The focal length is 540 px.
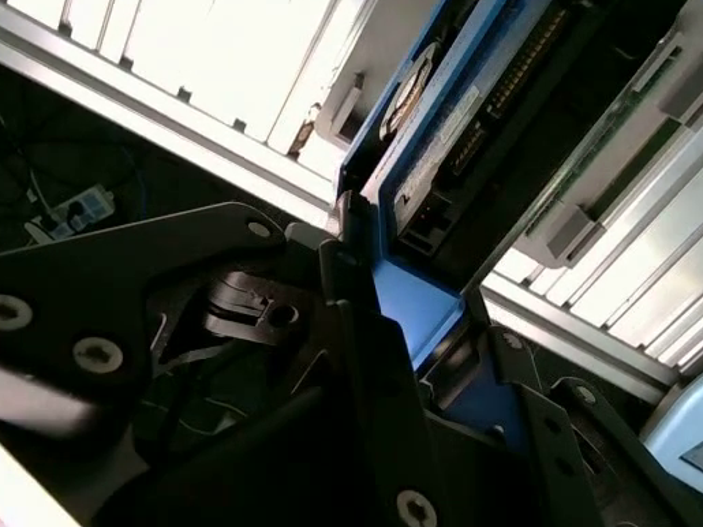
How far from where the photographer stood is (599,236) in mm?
359

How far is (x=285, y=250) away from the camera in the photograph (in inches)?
4.58

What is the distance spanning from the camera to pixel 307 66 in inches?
13.54

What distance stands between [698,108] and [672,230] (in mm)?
97

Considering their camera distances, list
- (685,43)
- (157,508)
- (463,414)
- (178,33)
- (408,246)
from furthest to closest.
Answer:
(178,33), (685,43), (408,246), (463,414), (157,508)

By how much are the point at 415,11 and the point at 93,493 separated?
12.50 inches

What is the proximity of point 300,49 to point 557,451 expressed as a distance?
1.006 ft

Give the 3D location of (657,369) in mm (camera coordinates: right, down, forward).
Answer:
(257, 89, 446)

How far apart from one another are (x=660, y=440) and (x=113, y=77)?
49.4 centimetres

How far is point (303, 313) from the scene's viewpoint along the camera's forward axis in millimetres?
111

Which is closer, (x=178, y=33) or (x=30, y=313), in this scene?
(x=30, y=313)

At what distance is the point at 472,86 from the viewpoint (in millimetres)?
132

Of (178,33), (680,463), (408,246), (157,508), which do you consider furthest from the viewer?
(680,463)

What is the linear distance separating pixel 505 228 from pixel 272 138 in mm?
264

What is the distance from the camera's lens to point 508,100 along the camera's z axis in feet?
0.40

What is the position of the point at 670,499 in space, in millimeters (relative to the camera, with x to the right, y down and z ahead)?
(59, 43, 97)

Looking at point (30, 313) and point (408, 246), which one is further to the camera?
point (408, 246)

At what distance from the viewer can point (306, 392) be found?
8.6 cm

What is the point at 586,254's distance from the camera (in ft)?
1.20

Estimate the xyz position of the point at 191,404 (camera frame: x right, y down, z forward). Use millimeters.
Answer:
(-453, 402, 1516)

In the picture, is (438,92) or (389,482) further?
(438,92)

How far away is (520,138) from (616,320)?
357 mm

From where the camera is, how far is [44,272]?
0.08m
